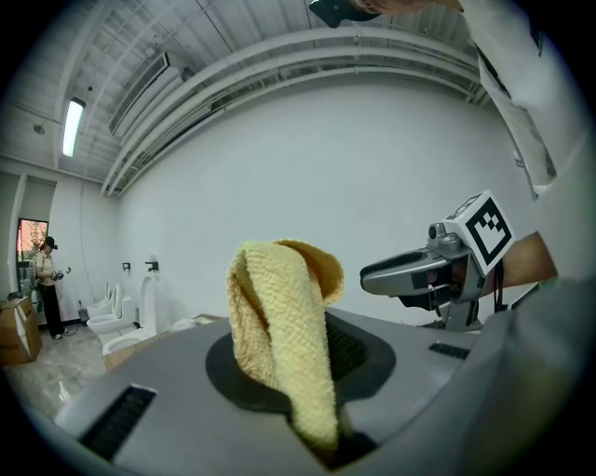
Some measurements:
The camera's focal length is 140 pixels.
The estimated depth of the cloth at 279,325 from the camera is 6.0cm.
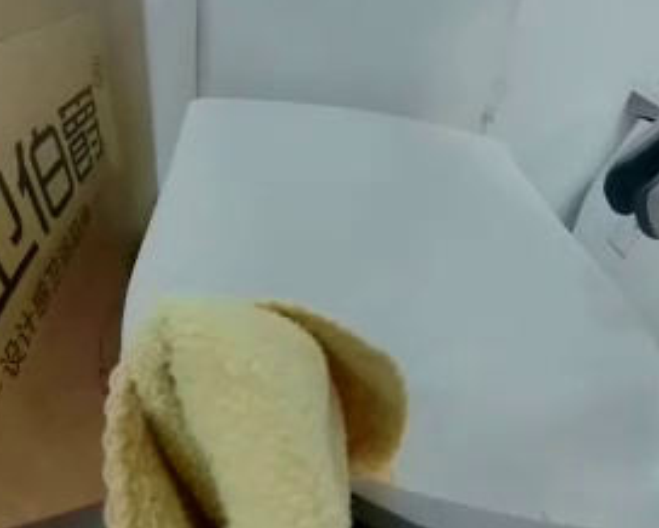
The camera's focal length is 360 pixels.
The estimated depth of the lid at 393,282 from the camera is 22.5cm.
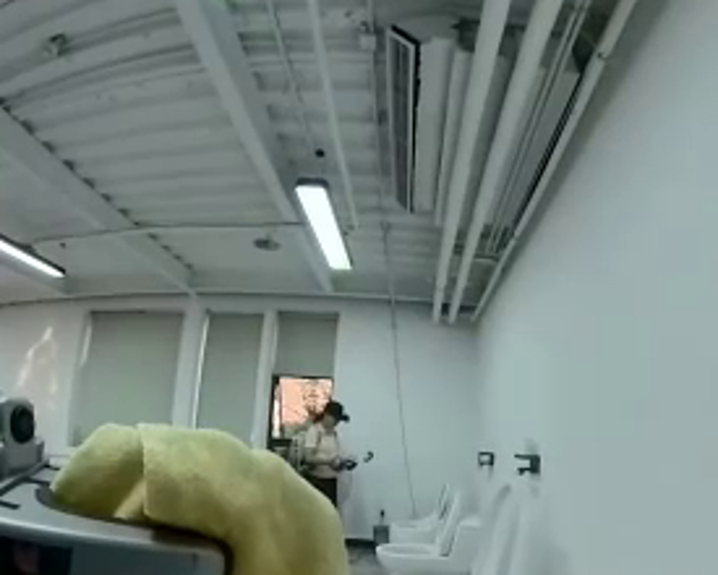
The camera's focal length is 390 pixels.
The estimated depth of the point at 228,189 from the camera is 311.6cm.
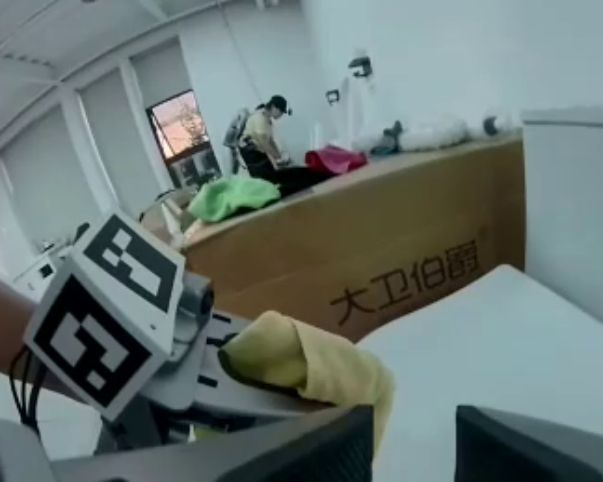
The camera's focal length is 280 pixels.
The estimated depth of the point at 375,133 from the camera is 77.4cm.
